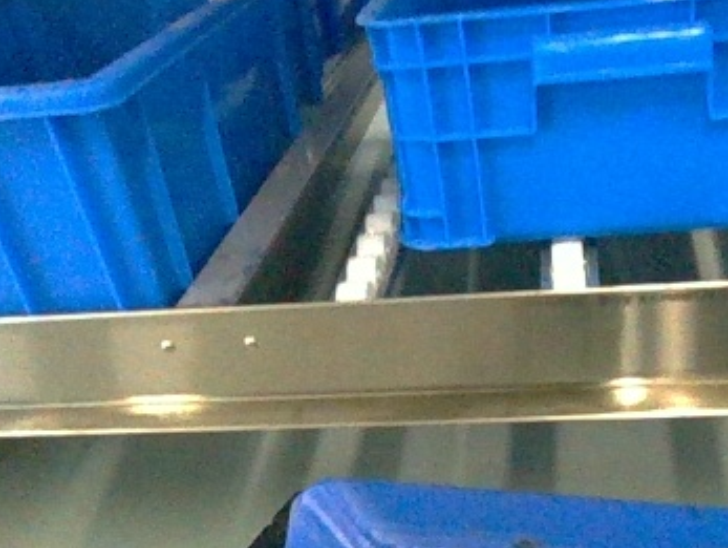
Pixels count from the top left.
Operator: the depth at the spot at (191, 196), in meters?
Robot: It's about 0.615 m away.
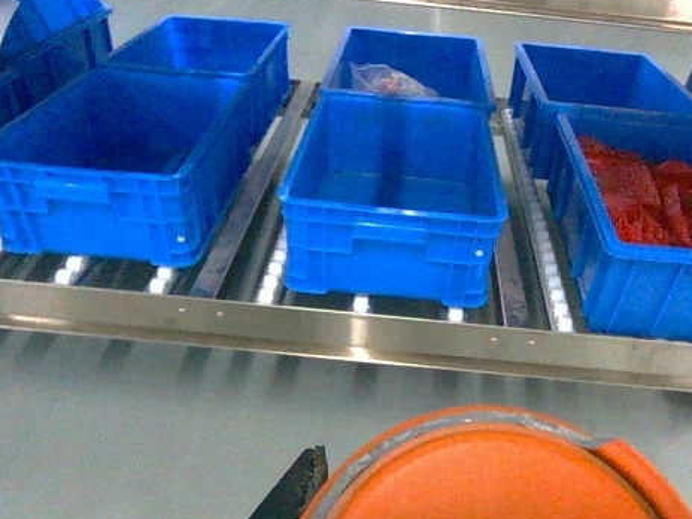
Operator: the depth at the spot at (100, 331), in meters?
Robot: It's about 0.938 m away.
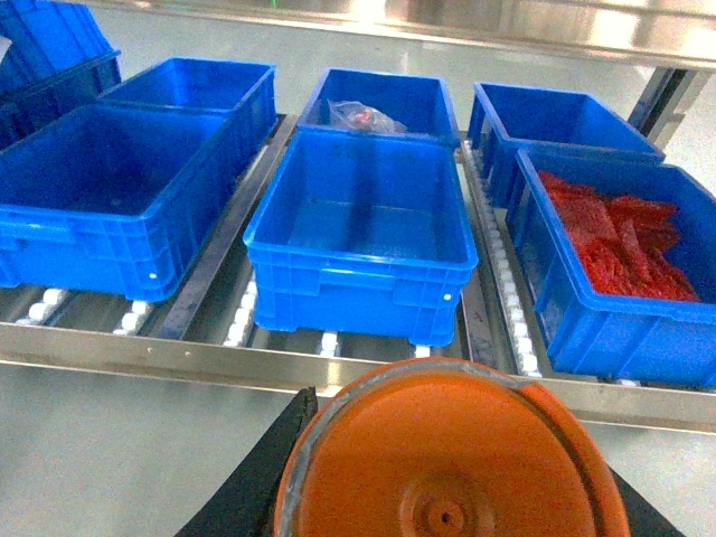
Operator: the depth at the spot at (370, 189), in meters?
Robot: It's about 0.994 m away.
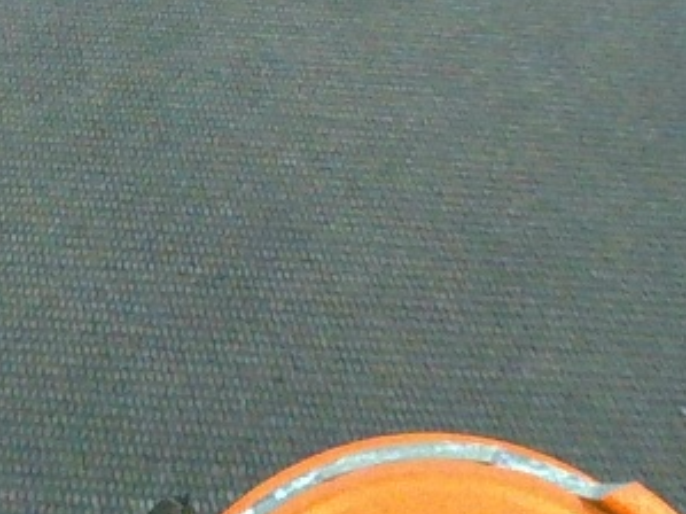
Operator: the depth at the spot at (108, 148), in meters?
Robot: It's about 0.199 m away.
